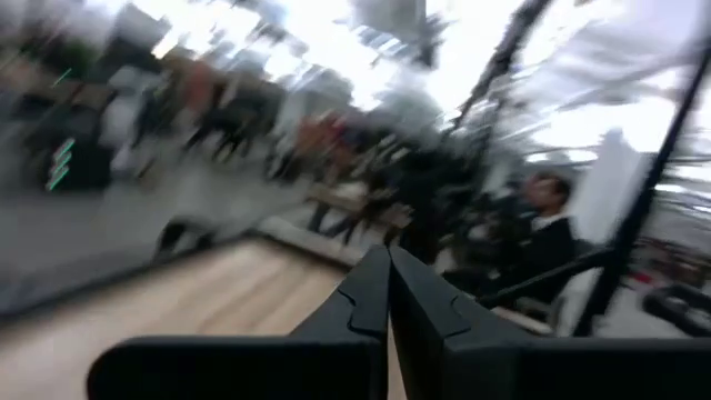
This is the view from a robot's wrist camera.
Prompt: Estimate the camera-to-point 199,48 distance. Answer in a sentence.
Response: It's roughly 4.20 metres from the lens.

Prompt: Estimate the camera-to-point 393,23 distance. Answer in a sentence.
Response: It's roughly 4.52 metres from the lens.

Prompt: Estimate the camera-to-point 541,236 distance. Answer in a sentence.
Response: It's roughly 2.12 metres from the lens.

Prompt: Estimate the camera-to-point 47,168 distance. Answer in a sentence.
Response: It's roughly 2.87 metres from the lens.

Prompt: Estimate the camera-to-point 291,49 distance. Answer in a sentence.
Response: It's roughly 4.88 metres from the lens.

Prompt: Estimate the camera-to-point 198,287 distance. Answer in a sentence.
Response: It's roughly 0.54 metres from the lens.

